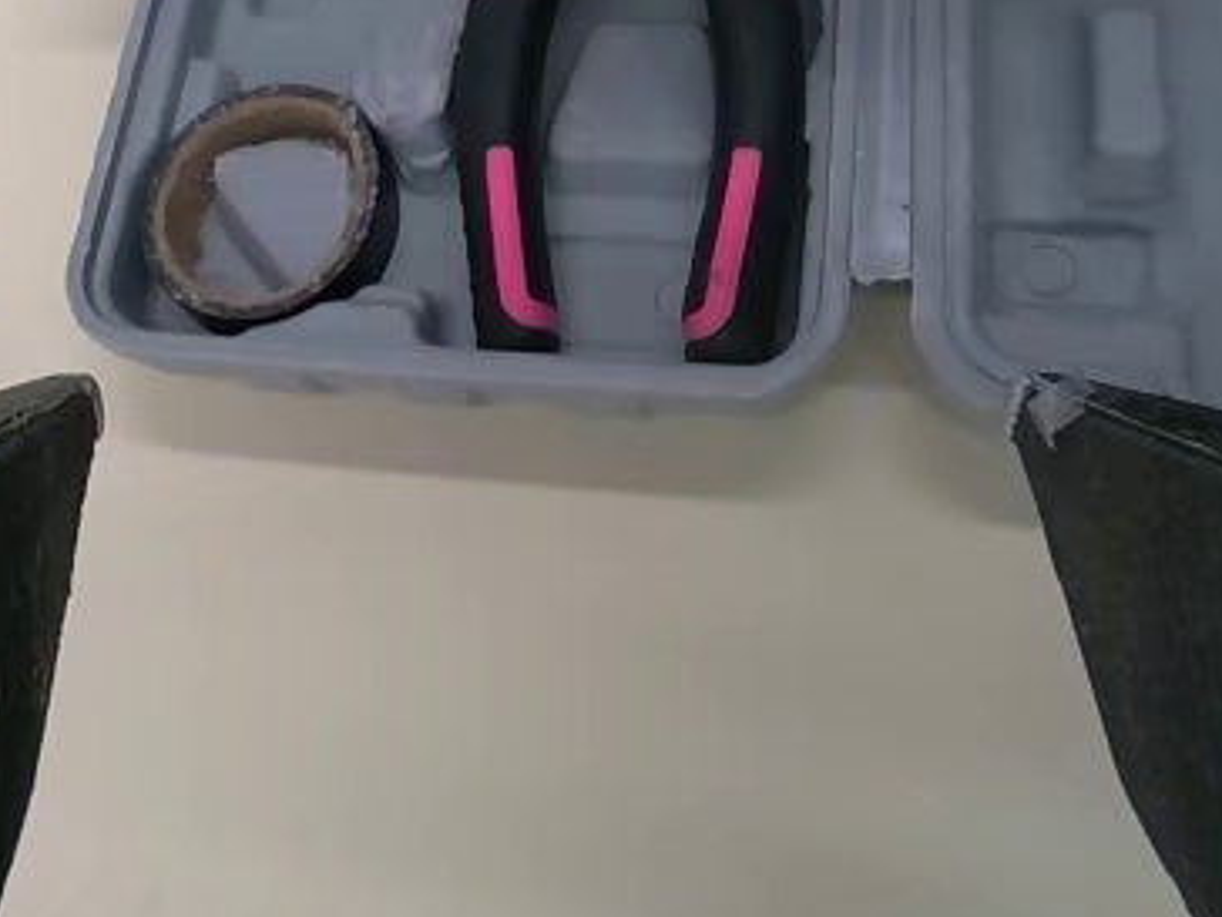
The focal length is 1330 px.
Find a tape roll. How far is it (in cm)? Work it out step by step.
Location: (273, 115)
Edges: (145, 249), (385, 161)
Span in pixels = √((385 - 145)² + (249 - 161)²) = 256 px
True span ≈ 4.1 cm
Distance from the camera = focal length × true span / span in pixels = 1330 × 4.1 / 256 = 21.3 cm
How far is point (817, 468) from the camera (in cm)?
19.2
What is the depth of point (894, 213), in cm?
18.7
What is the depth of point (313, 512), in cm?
20.9
